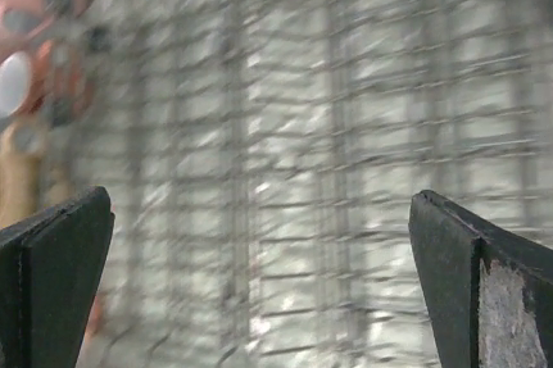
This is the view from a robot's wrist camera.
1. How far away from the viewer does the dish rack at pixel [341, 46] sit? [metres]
About 0.429 metres from the camera.
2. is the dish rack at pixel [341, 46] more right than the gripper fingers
yes
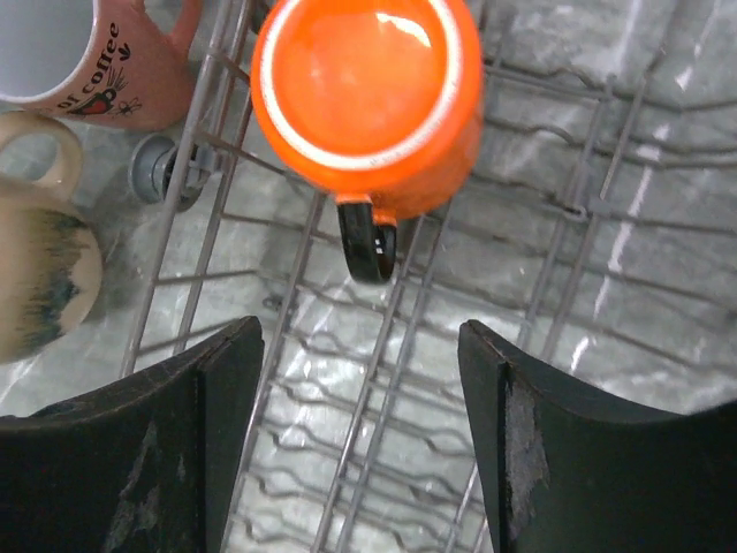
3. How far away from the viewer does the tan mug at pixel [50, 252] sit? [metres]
About 0.220 metres from the camera.
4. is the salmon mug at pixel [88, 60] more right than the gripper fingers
no
